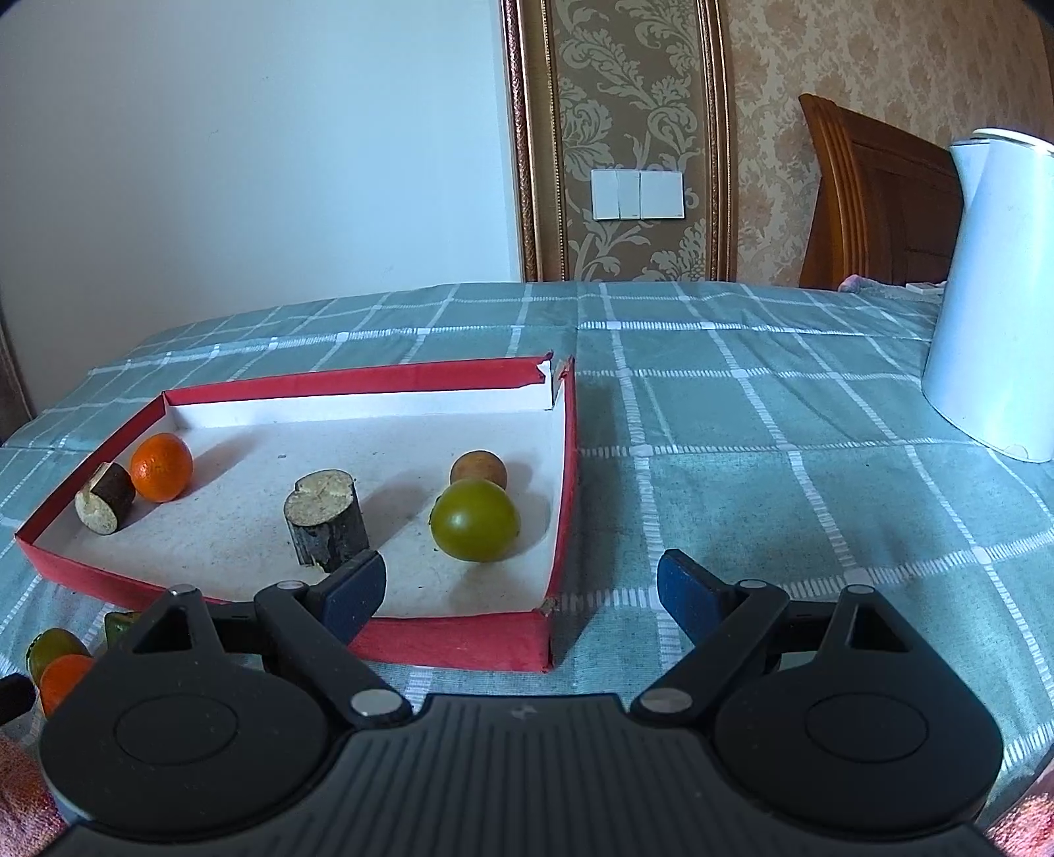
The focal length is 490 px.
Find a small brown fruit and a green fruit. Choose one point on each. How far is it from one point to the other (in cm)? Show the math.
Small brown fruit: pixel (473, 465), depth ≈ 22.3 cm
Green fruit: pixel (473, 519), depth ≈ 18.8 cm
Gap across the image ≈ 1.9 cm
Depth gap = 22.3 - 18.8 = 3.5 cm
Straight-line distance = √(gap across the image² + depth gap²) = √(1.9² + 3.5²) = 4.0 cm
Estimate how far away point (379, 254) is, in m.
0.82
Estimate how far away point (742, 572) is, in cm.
18.6
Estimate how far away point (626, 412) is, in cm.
30.6
